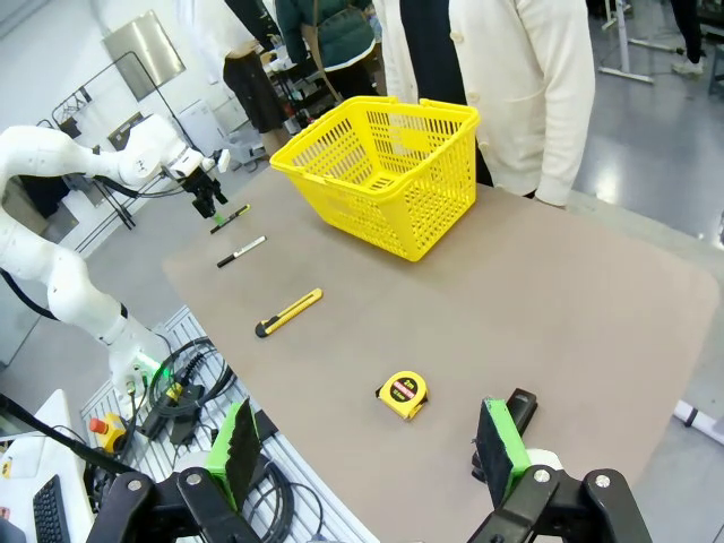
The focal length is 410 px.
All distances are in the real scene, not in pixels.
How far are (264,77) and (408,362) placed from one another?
226.0cm

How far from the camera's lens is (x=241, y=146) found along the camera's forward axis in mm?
3283

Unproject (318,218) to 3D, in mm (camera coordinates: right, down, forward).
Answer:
(-100, -138, 916)

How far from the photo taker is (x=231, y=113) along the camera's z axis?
13.888 ft

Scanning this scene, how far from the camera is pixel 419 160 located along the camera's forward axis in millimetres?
813

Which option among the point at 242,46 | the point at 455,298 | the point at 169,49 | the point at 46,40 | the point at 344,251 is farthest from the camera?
the point at 169,49

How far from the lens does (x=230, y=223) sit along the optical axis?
41.89 inches

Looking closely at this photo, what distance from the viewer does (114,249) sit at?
364.5cm

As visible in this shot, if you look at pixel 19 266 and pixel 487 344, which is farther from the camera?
pixel 19 266

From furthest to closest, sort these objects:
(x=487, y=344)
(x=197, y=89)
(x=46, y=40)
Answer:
(x=197, y=89)
(x=46, y=40)
(x=487, y=344)

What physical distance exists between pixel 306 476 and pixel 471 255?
487 millimetres

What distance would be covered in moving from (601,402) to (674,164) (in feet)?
6.932

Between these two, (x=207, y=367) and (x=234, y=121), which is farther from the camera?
(x=234, y=121)

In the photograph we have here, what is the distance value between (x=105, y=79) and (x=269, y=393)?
423.5cm

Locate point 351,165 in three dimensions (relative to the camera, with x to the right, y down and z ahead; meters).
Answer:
(-0.025, -0.254, 0.889)

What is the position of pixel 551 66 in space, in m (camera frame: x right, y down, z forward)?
(0.317, -0.359, 0.573)

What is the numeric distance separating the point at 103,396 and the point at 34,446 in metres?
0.312

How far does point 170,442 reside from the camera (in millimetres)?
819

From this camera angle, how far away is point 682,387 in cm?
40.0

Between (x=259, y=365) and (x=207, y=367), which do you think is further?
(x=207, y=367)

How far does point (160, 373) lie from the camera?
92.8 centimetres

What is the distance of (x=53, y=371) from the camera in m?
2.676

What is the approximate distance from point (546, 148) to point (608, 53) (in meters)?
3.241
